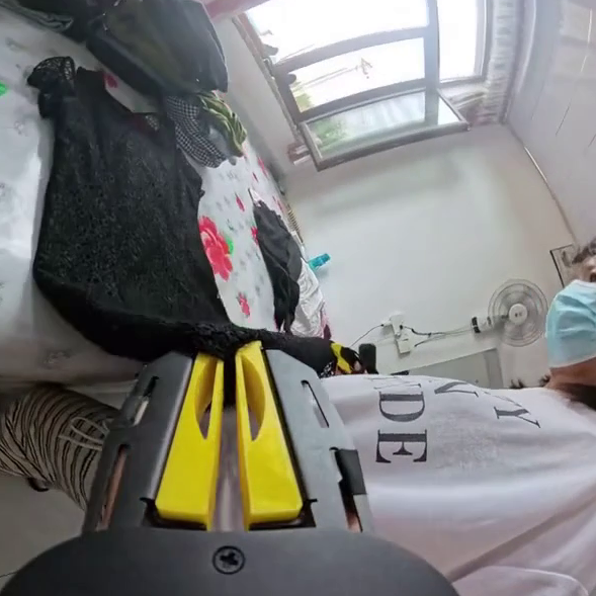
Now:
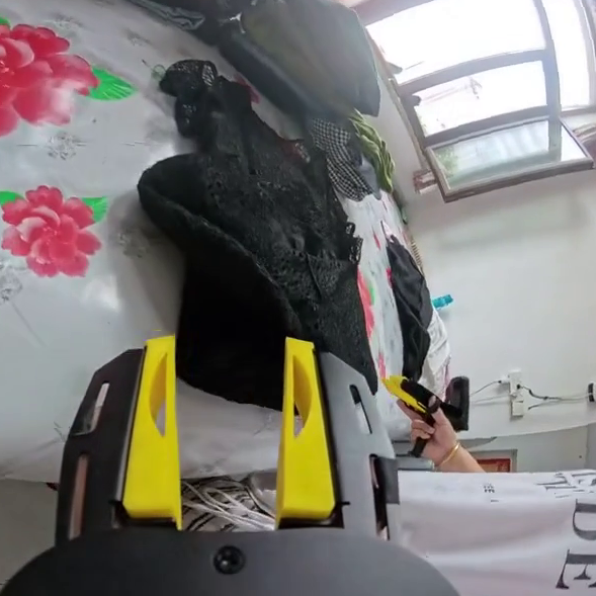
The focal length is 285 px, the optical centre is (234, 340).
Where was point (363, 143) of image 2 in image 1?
[211, 115]
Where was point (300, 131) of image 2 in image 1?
[155, 107]
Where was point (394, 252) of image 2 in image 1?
[259, 214]
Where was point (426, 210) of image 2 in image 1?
[301, 180]
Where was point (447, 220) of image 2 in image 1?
[322, 187]
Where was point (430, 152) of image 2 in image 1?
[304, 125]
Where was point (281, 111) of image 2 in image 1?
[140, 94]
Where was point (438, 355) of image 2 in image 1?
[311, 301]
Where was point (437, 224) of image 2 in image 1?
[313, 191]
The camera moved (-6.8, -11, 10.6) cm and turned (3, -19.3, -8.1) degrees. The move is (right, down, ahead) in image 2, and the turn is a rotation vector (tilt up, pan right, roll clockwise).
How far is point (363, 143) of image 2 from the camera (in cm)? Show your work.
Match in image 1: (211, 115)
Lens distortion: too large to triangulate
Depth by eye ≈ 57.1 cm
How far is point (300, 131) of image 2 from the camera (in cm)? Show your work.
Match in image 1: (155, 107)
Lens distortion: too large to triangulate
Depth by eye ≈ 61.9 cm
